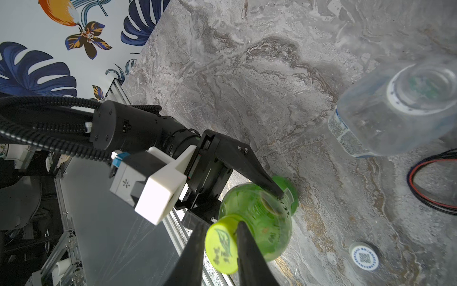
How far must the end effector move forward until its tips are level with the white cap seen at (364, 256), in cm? 7.2
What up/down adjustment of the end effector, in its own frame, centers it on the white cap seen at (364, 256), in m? down: 0.149
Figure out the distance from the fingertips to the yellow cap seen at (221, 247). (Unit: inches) 0.6
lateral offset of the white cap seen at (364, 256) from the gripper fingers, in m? right: 0.199
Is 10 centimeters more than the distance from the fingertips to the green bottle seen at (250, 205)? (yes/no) Yes
